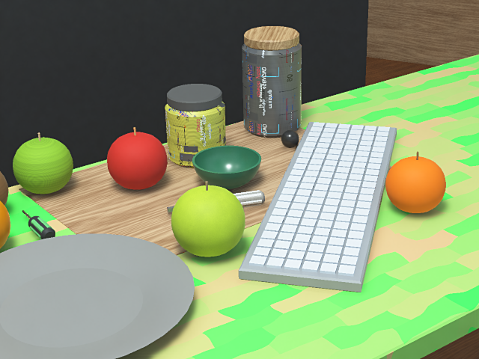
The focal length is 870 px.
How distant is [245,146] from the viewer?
125.5 centimetres

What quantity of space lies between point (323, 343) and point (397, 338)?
7.1cm

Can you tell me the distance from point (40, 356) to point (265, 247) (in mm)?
278

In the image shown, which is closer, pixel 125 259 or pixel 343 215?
pixel 125 259

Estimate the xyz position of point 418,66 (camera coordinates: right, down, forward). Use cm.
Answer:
(75.0, -47.4, 364.5)

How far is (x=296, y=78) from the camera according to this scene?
125.4cm

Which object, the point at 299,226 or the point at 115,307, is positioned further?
the point at 299,226

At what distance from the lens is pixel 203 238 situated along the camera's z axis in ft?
3.055

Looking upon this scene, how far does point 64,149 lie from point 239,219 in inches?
11.37

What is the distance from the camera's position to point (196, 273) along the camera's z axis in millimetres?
942

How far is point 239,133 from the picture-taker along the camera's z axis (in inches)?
51.16

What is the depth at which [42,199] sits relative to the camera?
1.114 metres

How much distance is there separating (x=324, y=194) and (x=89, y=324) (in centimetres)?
35.6

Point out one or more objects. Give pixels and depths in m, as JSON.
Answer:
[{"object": "keyboard", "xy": [324, 210], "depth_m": 1.031}, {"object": "jar", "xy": [272, 81], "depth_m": 1.237}]

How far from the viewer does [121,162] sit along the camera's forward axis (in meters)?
1.092

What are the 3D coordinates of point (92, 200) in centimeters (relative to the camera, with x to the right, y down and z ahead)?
(-18.7, 2.6, 110.8)

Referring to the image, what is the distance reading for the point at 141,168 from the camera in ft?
3.582
